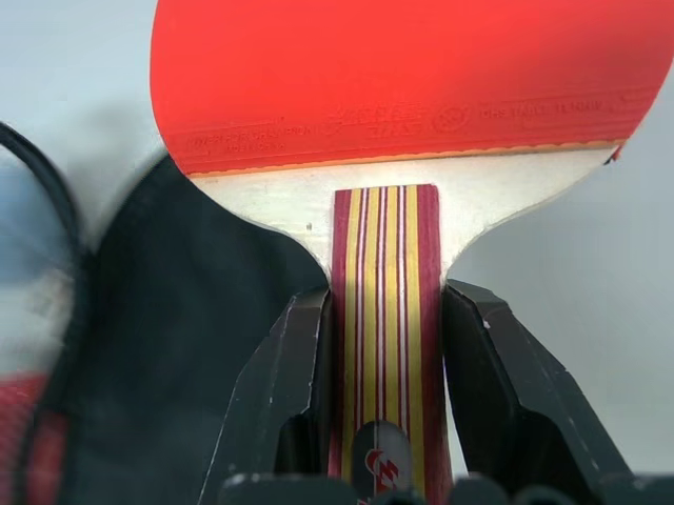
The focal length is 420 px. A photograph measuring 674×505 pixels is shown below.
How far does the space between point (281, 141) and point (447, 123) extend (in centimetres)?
4.2

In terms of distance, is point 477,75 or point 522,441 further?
point 477,75

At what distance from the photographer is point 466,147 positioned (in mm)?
99

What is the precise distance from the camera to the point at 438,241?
0.308 feet

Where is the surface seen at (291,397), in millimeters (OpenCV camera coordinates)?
(-6, 21, 61)

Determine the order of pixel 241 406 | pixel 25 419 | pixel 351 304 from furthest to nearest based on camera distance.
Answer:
pixel 25 419, pixel 351 304, pixel 241 406

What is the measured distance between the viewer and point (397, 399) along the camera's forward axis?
0.266ft

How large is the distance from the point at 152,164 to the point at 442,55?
0.20 m

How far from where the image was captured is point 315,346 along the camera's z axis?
0.229 ft

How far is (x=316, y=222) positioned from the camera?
0.10m

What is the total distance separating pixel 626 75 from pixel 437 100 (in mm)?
41

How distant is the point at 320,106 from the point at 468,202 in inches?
1.71

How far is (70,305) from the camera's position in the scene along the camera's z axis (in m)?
0.23

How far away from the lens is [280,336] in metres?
0.07

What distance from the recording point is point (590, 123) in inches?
3.66

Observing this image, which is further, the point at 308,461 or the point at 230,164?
the point at 230,164

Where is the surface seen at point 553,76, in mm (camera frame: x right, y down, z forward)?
(50, -40, 93)

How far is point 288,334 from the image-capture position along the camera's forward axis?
73mm

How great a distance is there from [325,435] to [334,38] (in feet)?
0.29

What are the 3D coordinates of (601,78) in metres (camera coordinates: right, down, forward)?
(0.060, -0.039, 0.091)

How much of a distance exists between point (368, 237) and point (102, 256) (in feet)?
0.65

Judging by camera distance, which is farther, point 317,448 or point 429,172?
point 429,172

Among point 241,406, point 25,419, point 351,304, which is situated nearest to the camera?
point 241,406
